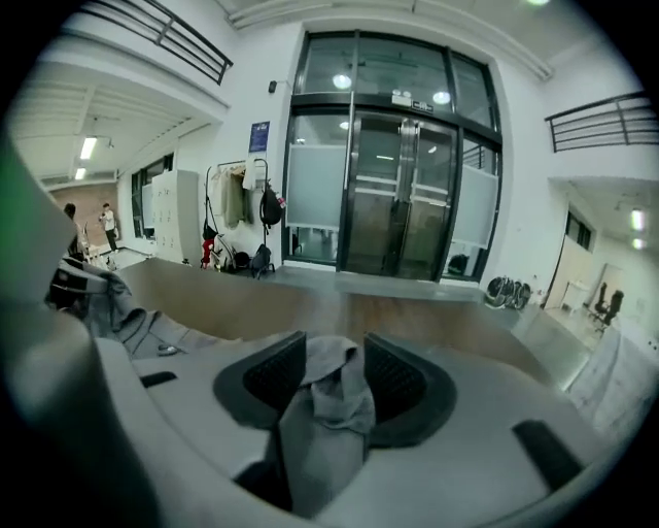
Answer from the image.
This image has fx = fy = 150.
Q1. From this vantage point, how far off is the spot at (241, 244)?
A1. approx. 2.17 metres

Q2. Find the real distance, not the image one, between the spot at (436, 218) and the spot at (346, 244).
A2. approx. 1.38 metres

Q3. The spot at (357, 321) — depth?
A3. approx. 0.26 metres

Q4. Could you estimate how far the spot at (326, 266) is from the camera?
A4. approx. 2.38 metres

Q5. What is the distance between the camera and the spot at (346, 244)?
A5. approx. 2.28 metres

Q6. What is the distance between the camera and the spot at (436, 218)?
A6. approx. 1.96 metres

